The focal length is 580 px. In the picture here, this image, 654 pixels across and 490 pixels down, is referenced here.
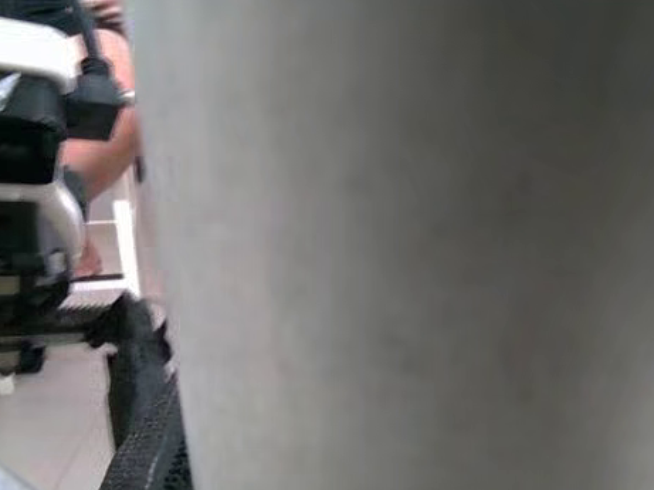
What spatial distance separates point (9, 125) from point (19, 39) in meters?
0.03

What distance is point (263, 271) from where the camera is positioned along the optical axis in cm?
5.0

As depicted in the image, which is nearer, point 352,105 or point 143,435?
point 352,105

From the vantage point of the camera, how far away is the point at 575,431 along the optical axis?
5.3 cm

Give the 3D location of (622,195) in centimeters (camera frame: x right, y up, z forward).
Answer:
(2.3, 0.4, 4.5)

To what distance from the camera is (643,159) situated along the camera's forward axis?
0.146ft

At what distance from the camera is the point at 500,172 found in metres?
0.04

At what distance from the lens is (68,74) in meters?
0.16

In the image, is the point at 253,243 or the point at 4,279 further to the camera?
the point at 4,279

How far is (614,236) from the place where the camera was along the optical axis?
47mm

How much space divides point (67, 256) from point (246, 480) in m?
0.15

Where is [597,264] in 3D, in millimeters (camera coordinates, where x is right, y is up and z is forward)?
(22, -2, 47)

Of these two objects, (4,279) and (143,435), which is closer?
(143,435)

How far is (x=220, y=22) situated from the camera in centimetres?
4.5

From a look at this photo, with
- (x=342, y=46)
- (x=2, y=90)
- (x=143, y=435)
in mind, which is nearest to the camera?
(x=342, y=46)

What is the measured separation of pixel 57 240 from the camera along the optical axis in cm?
18.3

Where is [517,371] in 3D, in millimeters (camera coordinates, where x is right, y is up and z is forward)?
(17, -11, 50)

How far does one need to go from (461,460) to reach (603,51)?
3.7 centimetres

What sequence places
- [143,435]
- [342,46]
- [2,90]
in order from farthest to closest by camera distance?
[2,90], [143,435], [342,46]

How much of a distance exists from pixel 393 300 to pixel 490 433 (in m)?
0.02

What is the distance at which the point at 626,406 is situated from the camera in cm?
5.4

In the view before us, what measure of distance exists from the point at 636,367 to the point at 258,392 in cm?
3.5

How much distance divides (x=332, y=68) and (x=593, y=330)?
3.1 centimetres
